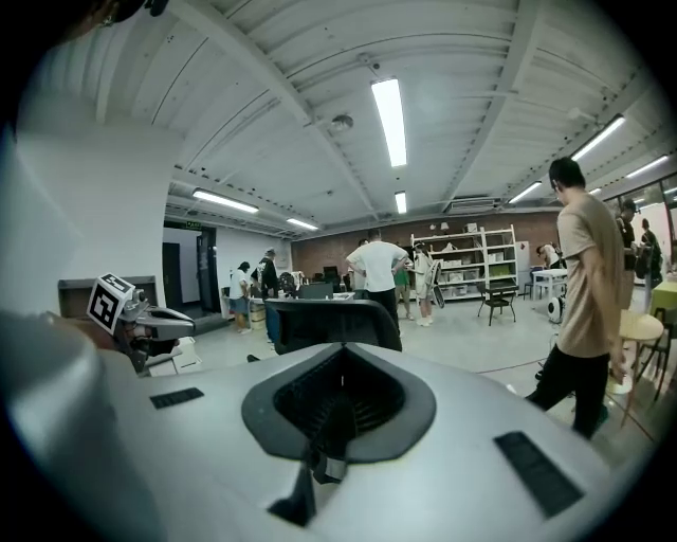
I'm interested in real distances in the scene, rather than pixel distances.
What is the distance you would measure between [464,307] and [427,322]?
155.2 centimetres

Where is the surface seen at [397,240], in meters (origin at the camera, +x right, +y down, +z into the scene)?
(1.742, -0.834, 4.779)

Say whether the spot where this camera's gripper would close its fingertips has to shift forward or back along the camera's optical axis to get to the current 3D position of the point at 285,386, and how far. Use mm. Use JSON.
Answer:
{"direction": "back", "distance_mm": 55}

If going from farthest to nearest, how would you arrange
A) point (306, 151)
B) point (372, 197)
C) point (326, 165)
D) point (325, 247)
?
point (325, 247)
point (372, 197)
point (326, 165)
point (306, 151)

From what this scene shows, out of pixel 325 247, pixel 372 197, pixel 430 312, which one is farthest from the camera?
pixel 325 247

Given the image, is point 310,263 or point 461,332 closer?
point 461,332

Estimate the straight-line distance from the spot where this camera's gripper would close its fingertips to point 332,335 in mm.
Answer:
233

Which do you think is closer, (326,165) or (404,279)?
(326,165)

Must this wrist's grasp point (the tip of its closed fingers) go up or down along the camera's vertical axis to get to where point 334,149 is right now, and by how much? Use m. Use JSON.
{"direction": "up", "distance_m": 1.606}

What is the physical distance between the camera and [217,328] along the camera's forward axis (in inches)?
130.52

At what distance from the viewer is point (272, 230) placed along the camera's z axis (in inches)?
205.31

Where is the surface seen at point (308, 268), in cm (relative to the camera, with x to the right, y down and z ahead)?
(-122.4, 2.7, 586.9)

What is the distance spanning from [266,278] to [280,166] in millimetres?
1893

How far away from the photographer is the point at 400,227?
15.579 feet

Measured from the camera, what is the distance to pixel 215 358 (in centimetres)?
193.1

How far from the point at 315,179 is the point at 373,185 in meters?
1.255

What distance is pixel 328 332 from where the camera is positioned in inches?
12.67

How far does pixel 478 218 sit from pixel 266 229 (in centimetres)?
661.6

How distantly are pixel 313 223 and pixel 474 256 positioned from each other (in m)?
4.971

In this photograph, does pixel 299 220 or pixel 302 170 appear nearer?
pixel 302 170

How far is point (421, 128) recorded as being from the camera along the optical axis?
5.152 ft

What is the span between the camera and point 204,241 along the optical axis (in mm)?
3899

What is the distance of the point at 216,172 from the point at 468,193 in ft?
17.918

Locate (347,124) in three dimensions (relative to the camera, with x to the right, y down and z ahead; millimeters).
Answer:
(57, -1315, 1175)

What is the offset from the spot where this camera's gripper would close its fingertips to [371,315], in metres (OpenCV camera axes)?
(0.068, 0.044, 0.202)

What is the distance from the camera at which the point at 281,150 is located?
1894 mm

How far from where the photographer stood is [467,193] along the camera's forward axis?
3280 mm
